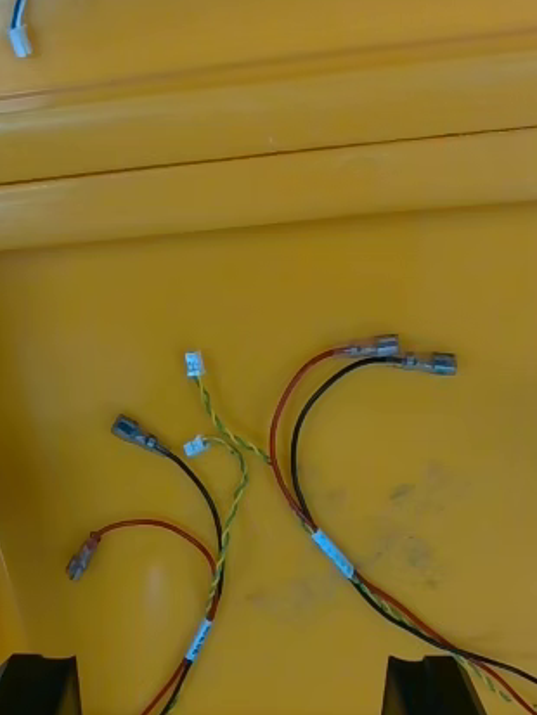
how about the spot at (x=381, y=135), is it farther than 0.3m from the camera no
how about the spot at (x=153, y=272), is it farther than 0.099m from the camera yes
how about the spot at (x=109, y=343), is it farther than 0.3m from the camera no
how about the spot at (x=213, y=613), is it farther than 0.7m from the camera no
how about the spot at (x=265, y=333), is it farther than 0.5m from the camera no
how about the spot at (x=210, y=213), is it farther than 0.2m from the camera no
